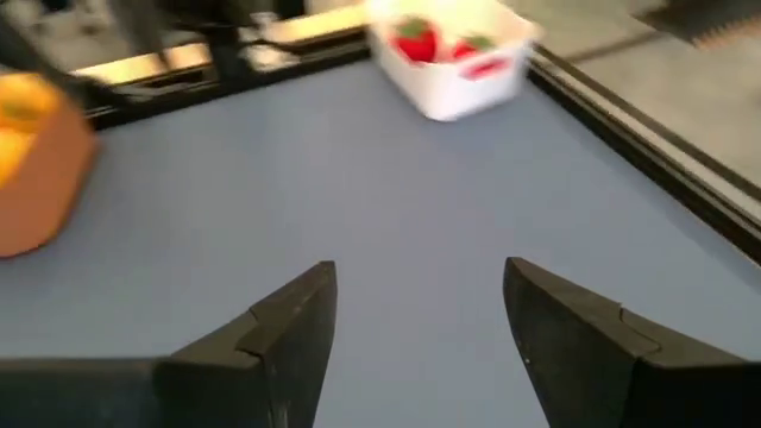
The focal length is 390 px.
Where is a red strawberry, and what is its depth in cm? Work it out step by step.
Position in the image: (416, 37)
Edges: (394, 36), (436, 43)
Apparent span = √((436 − 394)² + (43 − 36)²) = 43 px
True span ≈ 5.2 cm
Depth = focal length × true span ÷ apparent span = 390 × 5.2 ÷ 43 = 47.2 cm
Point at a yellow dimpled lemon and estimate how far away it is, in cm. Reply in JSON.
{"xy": [27, 93], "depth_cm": 39.1}
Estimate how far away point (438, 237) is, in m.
0.358
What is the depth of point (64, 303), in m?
0.340
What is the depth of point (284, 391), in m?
0.065
